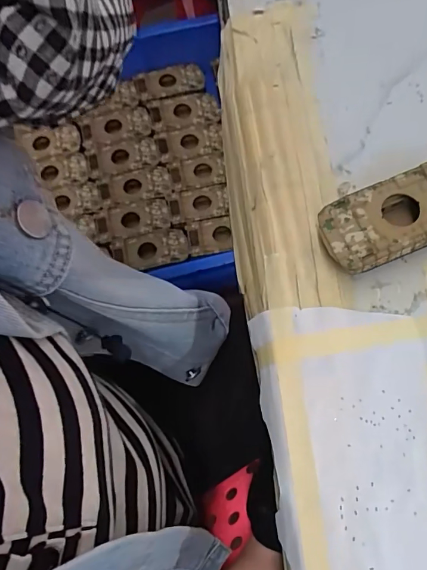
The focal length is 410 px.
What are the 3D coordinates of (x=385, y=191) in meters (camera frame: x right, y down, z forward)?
(0.118, -0.059, 0.273)

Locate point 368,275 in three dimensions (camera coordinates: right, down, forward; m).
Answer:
(0.109, -0.005, 0.271)

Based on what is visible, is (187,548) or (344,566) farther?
(187,548)

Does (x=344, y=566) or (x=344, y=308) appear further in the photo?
(x=344, y=308)

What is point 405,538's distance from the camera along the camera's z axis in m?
0.195

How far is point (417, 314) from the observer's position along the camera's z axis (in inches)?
9.92

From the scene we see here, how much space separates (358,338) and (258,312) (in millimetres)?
70

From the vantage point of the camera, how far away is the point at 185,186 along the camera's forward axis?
617 mm

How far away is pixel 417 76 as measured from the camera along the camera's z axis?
33.3 cm

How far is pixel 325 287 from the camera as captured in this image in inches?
10.67

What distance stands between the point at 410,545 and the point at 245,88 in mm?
352

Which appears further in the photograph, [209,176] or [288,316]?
[209,176]

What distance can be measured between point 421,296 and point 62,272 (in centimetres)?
21.3

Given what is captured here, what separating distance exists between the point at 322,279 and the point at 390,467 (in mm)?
129

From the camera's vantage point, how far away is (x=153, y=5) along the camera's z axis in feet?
2.884

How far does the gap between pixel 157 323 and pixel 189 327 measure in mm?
39

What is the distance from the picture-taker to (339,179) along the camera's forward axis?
31.2 cm

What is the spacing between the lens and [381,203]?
27.3 cm

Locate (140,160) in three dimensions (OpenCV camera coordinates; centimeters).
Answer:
(-8.8, -16.1, 65.3)

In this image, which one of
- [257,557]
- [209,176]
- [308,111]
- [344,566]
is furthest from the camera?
[209,176]

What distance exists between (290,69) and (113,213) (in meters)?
0.331

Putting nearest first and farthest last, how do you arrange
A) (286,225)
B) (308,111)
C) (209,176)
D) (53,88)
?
(53,88), (286,225), (308,111), (209,176)

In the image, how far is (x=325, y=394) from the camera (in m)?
0.241
